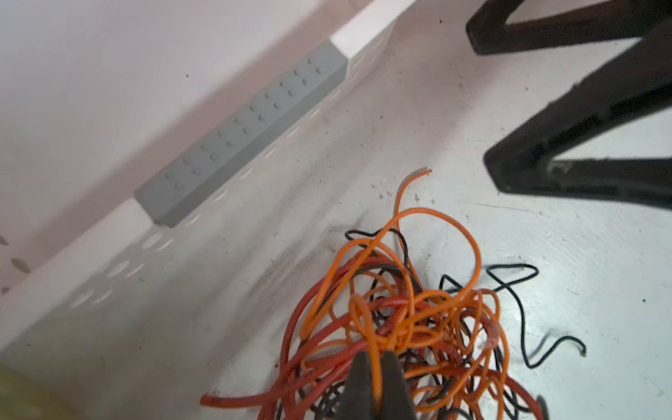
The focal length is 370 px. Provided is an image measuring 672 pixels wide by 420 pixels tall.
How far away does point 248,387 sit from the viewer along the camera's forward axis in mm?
187

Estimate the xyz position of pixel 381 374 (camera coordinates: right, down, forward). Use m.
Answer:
(0.011, 0.033, 0.086)

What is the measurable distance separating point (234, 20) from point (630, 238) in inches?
10.48

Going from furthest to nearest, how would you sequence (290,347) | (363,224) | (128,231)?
(363,224) → (290,347) → (128,231)

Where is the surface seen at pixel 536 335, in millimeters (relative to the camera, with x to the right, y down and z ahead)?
(108, 62, 198)

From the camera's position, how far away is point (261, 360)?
7.44 inches

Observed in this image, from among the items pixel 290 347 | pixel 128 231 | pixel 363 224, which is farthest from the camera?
pixel 363 224

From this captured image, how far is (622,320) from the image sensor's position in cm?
20.2

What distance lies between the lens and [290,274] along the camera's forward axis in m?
0.196

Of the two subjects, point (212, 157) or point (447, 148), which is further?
point (447, 148)

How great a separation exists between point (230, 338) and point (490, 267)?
138mm

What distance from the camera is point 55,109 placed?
200 mm

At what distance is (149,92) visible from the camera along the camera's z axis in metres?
0.205

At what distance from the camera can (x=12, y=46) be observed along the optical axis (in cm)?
20.5

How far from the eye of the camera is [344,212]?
8.00 inches

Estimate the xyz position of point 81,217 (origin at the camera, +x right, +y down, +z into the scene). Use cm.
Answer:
(-12.0, 0.2, 19.2)

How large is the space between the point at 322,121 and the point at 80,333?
0.484 feet

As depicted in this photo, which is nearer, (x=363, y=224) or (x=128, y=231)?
(x=128, y=231)

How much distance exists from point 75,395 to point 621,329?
272 mm

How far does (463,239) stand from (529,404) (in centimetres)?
7.7

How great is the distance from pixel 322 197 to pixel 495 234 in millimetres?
99

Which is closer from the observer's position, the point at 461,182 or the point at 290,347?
the point at 290,347

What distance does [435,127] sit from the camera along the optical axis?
215mm
